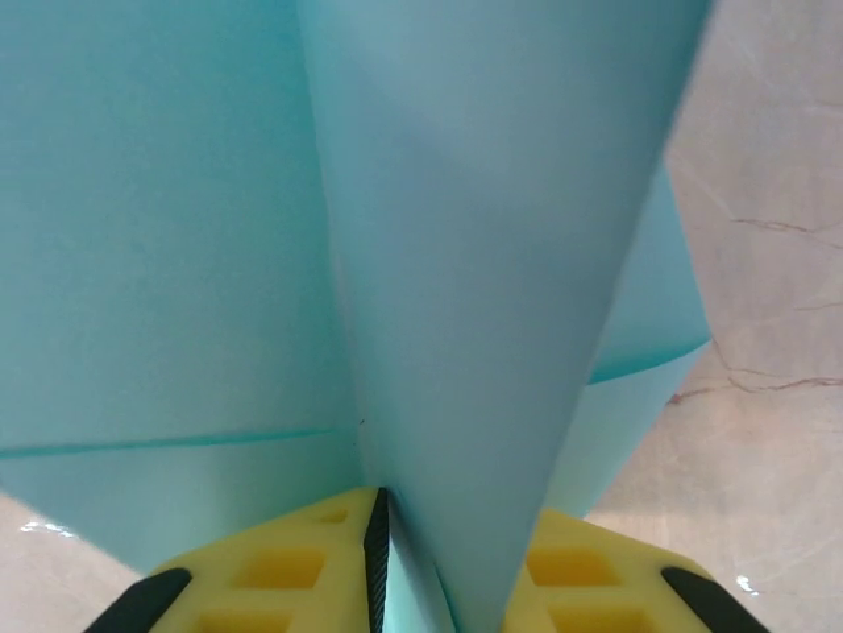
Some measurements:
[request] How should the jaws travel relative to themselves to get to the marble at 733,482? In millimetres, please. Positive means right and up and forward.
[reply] [57, 4, 3]
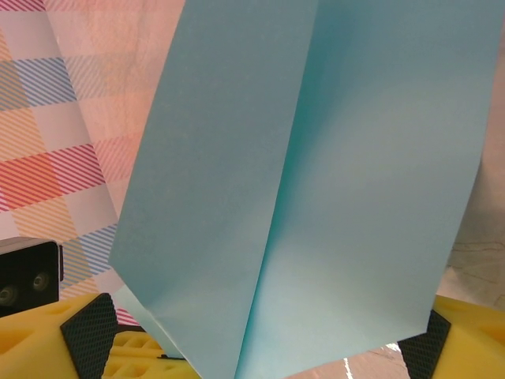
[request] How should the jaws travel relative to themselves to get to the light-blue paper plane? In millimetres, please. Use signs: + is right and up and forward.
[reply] [17, 12, 3]
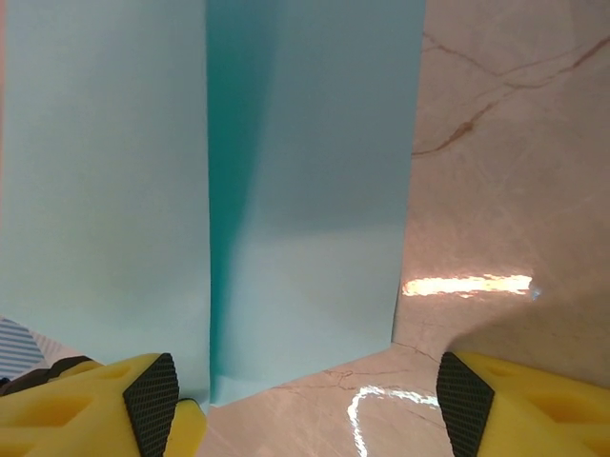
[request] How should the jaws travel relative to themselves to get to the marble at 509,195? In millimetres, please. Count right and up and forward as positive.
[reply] [37, 48, -3]
